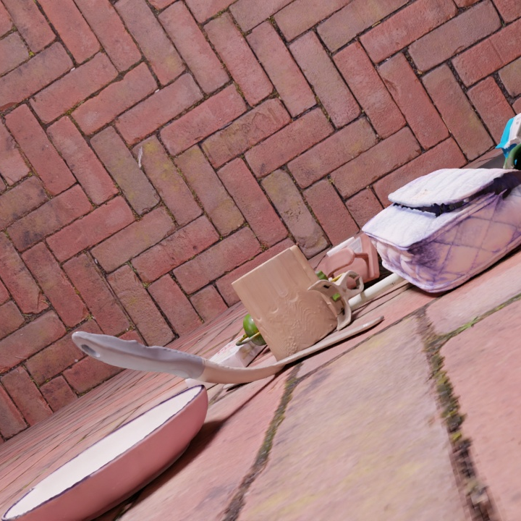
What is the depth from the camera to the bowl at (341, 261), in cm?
104.5
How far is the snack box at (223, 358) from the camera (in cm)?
92.8
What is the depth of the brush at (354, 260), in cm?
92.1
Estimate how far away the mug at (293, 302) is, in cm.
77.1
